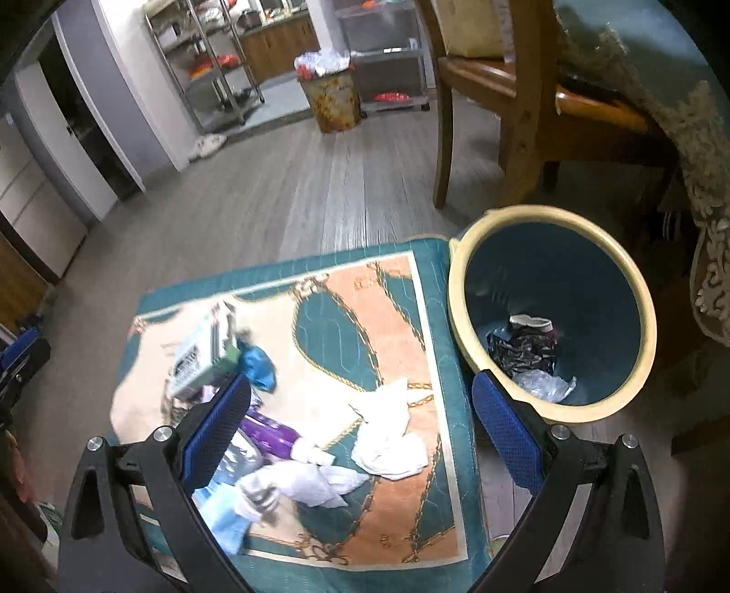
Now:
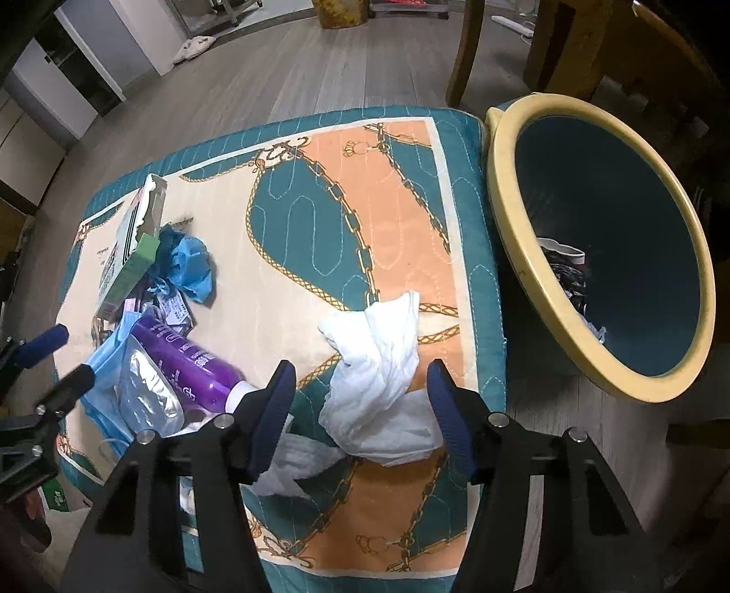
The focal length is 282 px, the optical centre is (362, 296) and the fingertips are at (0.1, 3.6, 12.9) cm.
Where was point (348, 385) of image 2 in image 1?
[368, 434]
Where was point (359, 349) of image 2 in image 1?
[373, 413]
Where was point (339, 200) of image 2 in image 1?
[354, 322]
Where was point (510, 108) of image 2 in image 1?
[464, 237]
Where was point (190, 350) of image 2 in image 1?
[264, 420]
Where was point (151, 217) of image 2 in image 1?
[230, 334]
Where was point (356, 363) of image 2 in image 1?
[372, 421]
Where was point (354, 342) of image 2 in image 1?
[370, 409]
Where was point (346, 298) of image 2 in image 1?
[364, 384]
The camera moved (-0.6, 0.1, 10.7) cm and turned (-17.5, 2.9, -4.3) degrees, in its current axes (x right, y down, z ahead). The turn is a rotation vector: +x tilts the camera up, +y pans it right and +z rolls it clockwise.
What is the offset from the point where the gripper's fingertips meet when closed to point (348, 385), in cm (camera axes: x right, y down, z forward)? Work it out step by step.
Match in image 1: (368, 434)
Lens distortion: too large to triangulate
Estimated depth ≈ 13.5 cm
Right of the camera = (x − centre x) × depth / focal length = (348 − 362) × 13.5 / 282 = -0.7 cm
Down from the camera = (y − centre y) × depth / focal length = (385 − 296) × 13.5 / 282 = 4.3 cm
From the fingertips = (right, down, depth) − fingertips = (-0.7, 4.3, 13.5) − (0.1, 3.6, 12.9) = (-0.8, 0.7, 0.6) cm
Would the fingertips close on that exact spot? yes
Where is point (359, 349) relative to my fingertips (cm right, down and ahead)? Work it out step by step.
Match in image 1: (373, 413)
Lens distortion: too large to triangulate
Estimated depth ≈ 14.4 cm
Right of the camera = (x − centre x) × depth / focal length = (359 − 362) × 14.4 / 282 = -0.2 cm
Down from the camera = (y − centre y) × depth / focal length = (349 − 296) × 14.4 / 282 = 2.7 cm
From the fingertips = (right, down, depth) − fingertips = (-0.2, 2.7, 14.4) − (0.1, 3.6, 12.9) = (-0.3, -0.9, 1.5) cm
Would the fingertips close on that exact spot? no
